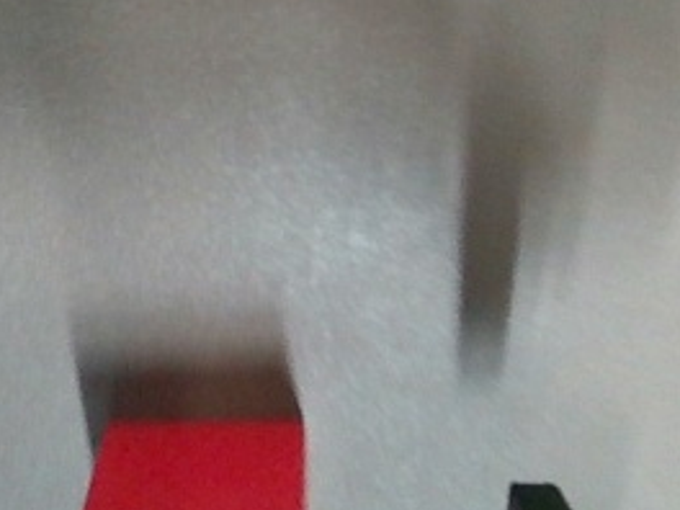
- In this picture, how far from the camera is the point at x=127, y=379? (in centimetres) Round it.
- 17cm
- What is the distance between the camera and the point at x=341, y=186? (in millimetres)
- 150mm
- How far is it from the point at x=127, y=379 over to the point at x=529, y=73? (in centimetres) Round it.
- 8cm
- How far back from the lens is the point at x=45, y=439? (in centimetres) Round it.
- 17cm
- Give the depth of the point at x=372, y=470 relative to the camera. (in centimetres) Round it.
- 18cm
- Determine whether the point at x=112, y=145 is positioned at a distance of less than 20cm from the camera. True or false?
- true
